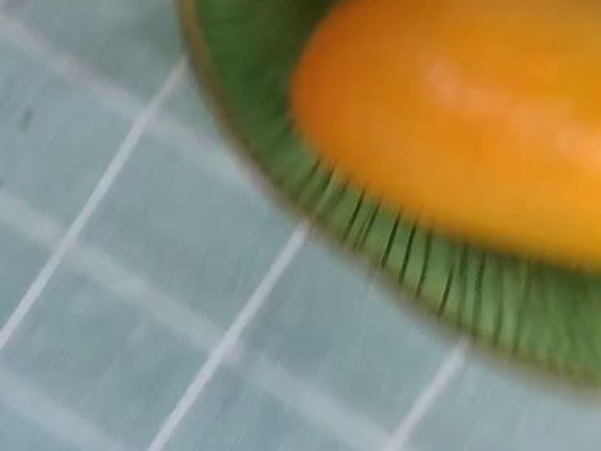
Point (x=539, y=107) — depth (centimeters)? Maybe 28.5cm.
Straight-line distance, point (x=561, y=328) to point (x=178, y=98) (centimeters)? It comes to 11.1cm.
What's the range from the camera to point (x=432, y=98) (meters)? Maybe 0.290m.
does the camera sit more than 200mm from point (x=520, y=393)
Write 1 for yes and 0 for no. 1
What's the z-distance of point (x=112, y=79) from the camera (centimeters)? About 34.8cm.
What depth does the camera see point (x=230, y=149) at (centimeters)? Roughly 34.5cm from the viewpoint.
